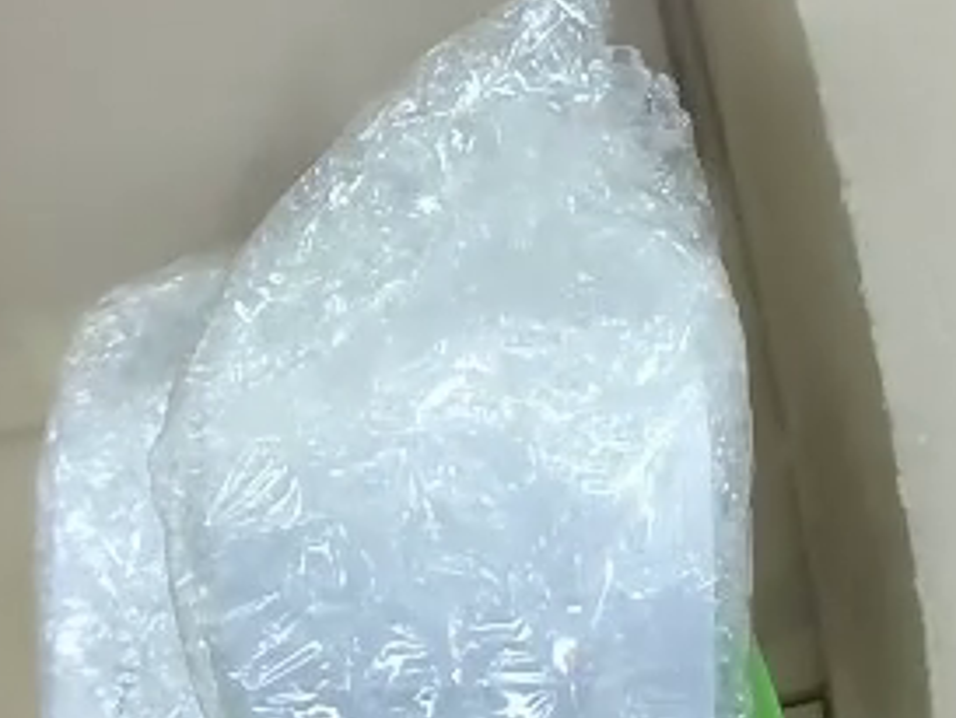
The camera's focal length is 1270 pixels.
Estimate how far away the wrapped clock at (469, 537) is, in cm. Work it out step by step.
Real size ~ 5.7 cm
Edge pixels: (174, 586), (751, 492)
Apparent size = sqrt((751 - 174)**2 + (586 - 492)**2) = 585 px
Distance from the camera = focal length * real size / apparent size = 1270 * 5.7 / 585 = 12.4 cm
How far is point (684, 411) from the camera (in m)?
0.110
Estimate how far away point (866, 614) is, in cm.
19.4
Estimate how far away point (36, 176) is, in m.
0.284
